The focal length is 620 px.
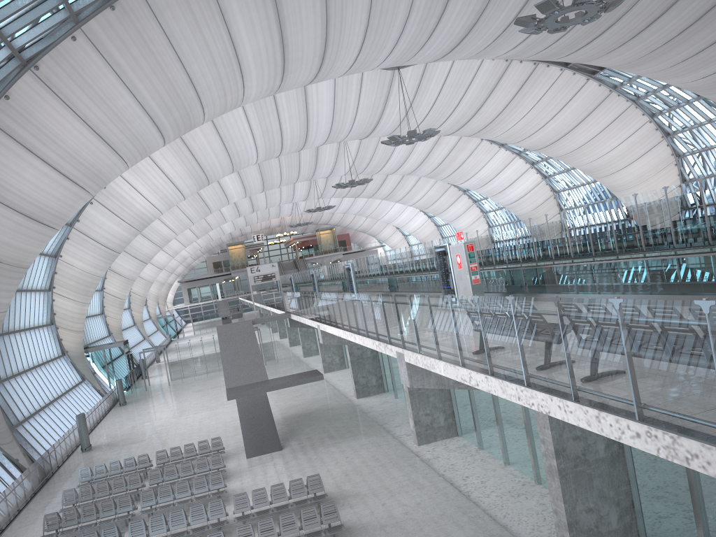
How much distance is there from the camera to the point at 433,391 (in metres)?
22.5

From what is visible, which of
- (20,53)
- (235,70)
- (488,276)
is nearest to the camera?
(488,276)

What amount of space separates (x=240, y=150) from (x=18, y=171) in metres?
21.9

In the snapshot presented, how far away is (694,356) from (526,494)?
1333cm

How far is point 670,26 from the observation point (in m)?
31.7

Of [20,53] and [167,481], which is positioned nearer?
[20,53]

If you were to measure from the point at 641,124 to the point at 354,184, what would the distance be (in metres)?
25.2

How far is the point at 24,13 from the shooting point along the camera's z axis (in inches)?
727

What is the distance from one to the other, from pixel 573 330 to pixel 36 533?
2043 centimetres

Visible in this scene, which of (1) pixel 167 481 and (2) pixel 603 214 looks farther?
(1) pixel 167 481

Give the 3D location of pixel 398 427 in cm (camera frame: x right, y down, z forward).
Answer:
(166, 647, 2522)

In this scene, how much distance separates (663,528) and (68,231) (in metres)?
37.2

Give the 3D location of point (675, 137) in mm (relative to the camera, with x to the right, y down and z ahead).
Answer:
(24861, -10279, 48615)

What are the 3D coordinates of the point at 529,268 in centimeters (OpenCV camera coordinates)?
(447, -1, 1614)

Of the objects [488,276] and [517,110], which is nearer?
[488,276]

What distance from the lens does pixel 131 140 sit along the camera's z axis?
26230mm

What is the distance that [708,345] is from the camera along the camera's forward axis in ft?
14.2

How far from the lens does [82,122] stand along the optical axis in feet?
77.1

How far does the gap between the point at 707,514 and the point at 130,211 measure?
38812 millimetres

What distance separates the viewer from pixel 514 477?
17.8 meters

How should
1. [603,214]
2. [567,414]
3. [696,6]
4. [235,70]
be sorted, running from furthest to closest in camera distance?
[696,6], [235,70], [603,214], [567,414]

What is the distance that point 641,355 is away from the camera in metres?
5.03

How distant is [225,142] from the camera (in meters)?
42.2
